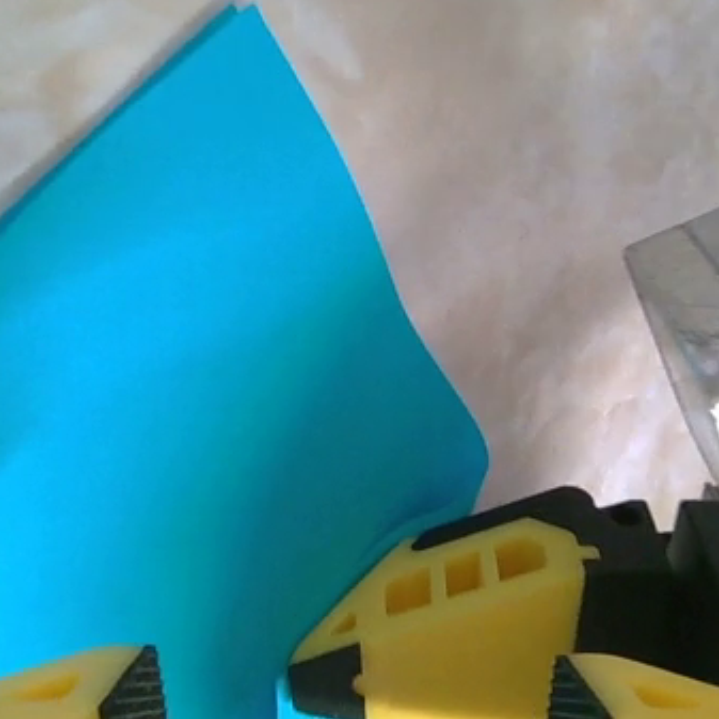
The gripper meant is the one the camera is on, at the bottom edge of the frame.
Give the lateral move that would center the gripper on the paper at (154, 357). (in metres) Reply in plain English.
Taken left-right from the claw, the paper at (154, 357) is located 0.031 m to the left.
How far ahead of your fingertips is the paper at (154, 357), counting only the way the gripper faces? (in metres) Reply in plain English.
In the pointing direction, the distance still to close between the jaws and the paper at (154, 357) is 0.048 m.
